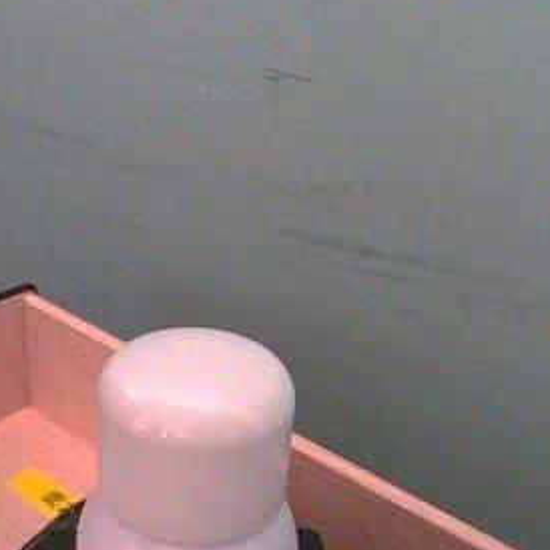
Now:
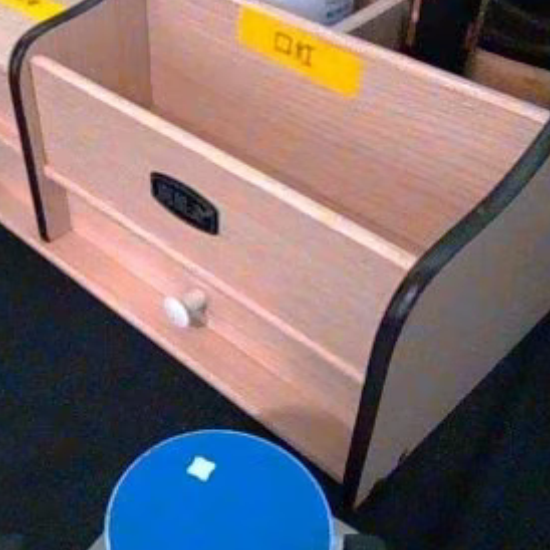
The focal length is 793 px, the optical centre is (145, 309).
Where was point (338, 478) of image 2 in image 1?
out of view
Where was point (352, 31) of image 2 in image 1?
out of view
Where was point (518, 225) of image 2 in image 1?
out of view
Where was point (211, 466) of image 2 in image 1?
out of view
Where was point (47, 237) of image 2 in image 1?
out of view
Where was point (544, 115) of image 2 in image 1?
out of view
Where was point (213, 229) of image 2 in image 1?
out of view
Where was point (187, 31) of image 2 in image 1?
out of view
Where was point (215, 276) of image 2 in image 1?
out of view
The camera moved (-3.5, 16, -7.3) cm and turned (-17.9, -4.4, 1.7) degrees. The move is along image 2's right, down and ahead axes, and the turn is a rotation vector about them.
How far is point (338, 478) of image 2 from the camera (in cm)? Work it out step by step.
In image 1: out of view, so can't triangulate
Depth by eye ≈ 25.1 cm
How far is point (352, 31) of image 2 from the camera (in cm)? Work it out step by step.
In image 1: out of view, so can't triangulate
Depth by eye ≈ 25.8 cm
